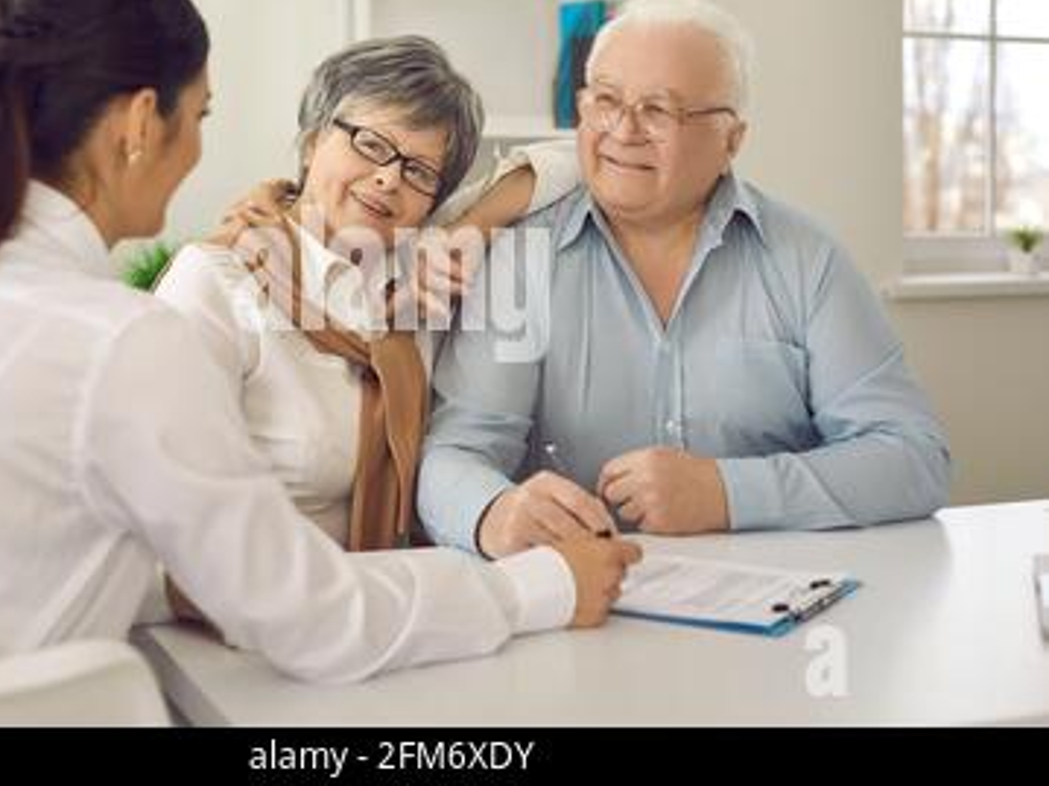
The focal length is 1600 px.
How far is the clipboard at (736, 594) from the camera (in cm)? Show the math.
Edges: (632, 569), (849, 596)
Physical size ~ 20.4 cm
Apparent size = sqrt((849 - 632)**2 + (596 - 569)**2) = 219 px
Depth = focal length * physical size / apparent size = 1600 * 20.4 / 219 = 149.0 cm
